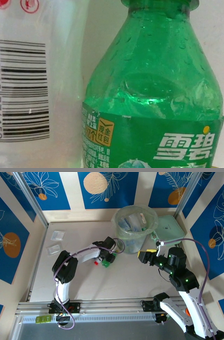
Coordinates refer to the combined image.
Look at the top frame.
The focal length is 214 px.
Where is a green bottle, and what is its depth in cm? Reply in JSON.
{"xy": [154, 134], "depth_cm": 7.0}
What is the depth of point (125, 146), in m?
0.071
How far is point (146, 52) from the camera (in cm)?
7.7
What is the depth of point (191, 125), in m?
0.071
